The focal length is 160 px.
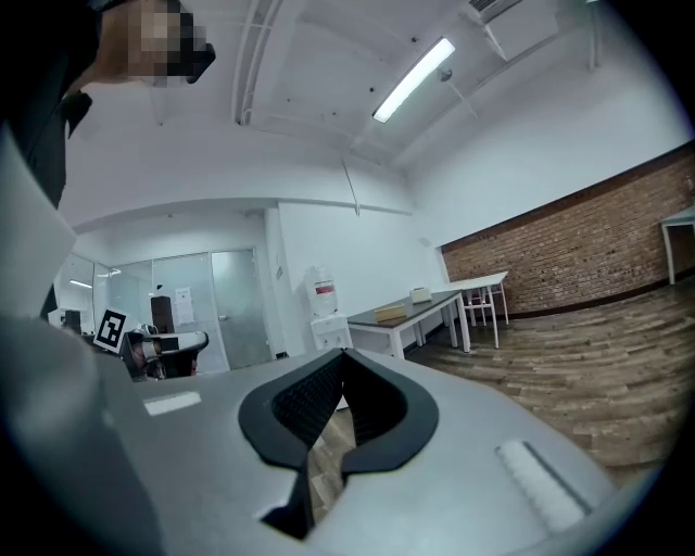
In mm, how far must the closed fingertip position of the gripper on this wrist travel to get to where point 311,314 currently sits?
1495

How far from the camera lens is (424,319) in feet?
7.577

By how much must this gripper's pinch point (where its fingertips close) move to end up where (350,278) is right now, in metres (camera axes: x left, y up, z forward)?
(-0.047, 0.016, 1.742)

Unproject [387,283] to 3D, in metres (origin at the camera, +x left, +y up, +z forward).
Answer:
(-0.526, -0.114, 2.094)

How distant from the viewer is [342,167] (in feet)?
6.937

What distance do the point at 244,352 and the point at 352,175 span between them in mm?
3649

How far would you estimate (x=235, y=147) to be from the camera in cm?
141.9

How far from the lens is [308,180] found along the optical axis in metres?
1.803

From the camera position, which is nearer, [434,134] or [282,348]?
[434,134]

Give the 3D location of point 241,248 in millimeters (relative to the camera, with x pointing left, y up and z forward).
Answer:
(2178, 563, 3046)

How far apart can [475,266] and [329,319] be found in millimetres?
2378

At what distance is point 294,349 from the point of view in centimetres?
192.8

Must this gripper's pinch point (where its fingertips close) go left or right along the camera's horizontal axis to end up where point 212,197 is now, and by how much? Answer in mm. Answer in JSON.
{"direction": "left", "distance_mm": 1299}

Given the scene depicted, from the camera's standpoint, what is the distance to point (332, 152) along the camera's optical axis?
210.0cm

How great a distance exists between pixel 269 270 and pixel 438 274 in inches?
127.44

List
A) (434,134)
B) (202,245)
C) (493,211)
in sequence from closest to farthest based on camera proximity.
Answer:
(493,211)
(434,134)
(202,245)

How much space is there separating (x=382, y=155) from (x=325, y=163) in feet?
3.835

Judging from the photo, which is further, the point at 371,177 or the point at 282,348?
the point at 282,348

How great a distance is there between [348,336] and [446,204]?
2471 millimetres

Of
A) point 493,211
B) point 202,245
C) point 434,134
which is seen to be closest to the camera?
point 493,211

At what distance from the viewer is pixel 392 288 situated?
6.983 feet

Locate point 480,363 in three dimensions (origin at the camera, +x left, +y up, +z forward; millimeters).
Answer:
(-1324, -872, 1241)

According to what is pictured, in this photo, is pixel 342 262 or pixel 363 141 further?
pixel 363 141

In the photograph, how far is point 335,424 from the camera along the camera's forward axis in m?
1.079

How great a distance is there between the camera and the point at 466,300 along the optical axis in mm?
2228

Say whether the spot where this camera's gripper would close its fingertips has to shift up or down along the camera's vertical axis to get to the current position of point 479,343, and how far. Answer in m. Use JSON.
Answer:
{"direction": "down", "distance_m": 0.786}

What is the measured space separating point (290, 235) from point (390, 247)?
4.498 ft
